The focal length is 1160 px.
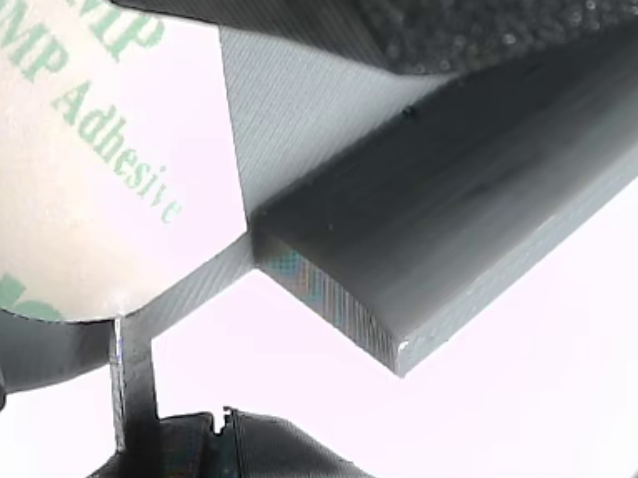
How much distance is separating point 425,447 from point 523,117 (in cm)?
21.8

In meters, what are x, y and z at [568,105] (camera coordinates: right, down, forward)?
(0.029, -0.016, 0.132)

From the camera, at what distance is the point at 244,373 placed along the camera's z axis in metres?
0.237

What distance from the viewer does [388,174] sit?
12.3 centimetres

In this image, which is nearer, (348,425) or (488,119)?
(488,119)

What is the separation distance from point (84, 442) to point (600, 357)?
0.252 meters

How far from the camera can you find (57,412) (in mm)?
199

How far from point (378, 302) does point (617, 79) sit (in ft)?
0.151

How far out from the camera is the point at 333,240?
117 millimetres

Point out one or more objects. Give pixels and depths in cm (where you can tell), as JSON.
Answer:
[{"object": "thin grey strip", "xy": [132, 378]}, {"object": "grey fixture", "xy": [507, 205], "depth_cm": 12.1}]

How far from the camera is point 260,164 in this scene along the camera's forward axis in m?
0.114

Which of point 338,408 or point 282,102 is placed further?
point 338,408

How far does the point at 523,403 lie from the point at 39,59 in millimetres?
313

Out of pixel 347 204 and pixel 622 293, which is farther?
pixel 622 293

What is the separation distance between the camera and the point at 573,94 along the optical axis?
0.133 m

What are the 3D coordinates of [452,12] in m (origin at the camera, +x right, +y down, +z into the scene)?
(0.007, -0.012, 0.061)

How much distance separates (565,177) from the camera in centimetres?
12.5

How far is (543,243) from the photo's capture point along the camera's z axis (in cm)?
12.3
